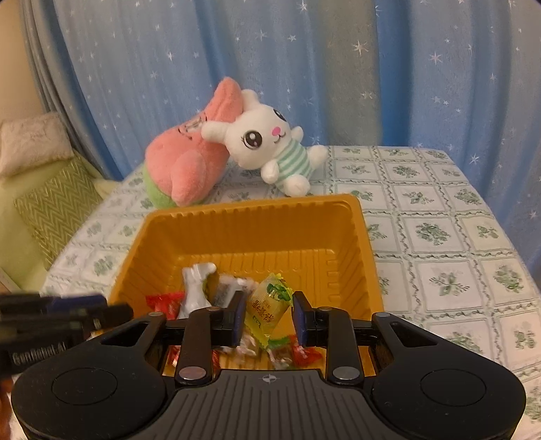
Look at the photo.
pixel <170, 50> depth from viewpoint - 0.629 m
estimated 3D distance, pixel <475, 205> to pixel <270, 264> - 0.352 m
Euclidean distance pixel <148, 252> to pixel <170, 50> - 0.662 m
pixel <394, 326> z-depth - 0.077 m
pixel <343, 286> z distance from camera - 0.265 m
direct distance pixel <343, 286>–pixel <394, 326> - 0.195 m
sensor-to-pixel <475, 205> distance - 0.339 m
